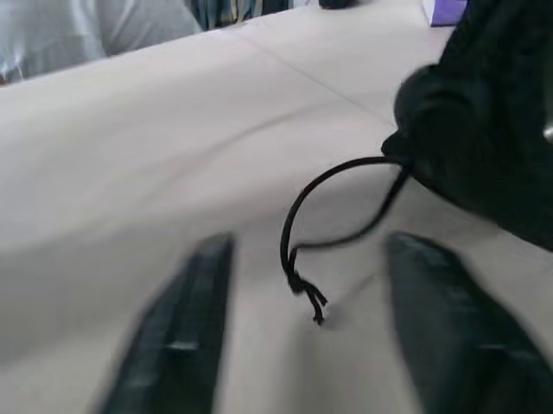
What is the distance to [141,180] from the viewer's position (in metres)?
0.21

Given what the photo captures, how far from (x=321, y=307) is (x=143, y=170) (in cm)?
16.0

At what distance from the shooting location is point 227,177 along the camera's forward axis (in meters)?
0.20

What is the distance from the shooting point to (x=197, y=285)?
0.07 m

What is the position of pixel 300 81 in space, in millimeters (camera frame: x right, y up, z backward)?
(22, 111, -297)

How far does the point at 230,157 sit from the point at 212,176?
0.02 m

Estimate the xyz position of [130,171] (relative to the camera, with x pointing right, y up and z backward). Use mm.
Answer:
(-94, 25, -222)

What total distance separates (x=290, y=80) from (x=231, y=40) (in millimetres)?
189

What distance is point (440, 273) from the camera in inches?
2.86

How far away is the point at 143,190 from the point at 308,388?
15.4cm

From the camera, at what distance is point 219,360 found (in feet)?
0.24

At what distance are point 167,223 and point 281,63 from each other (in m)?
0.23

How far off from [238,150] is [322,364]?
6.08 inches

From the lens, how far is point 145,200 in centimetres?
19.5

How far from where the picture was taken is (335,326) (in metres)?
0.11

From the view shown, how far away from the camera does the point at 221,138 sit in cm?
23.9

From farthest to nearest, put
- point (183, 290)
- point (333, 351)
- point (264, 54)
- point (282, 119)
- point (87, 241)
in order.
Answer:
point (264, 54) > point (282, 119) > point (87, 241) > point (333, 351) > point (183, 290)

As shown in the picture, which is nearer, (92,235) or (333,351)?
(333,351)

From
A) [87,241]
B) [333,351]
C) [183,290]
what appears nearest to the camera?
[183,290]

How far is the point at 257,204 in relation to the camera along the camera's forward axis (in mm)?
171

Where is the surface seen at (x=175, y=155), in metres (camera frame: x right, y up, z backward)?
(-0.067, 0.036, -0.229)

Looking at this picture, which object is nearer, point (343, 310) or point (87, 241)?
point (343, 310)

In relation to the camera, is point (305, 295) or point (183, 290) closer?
point (183, 290)
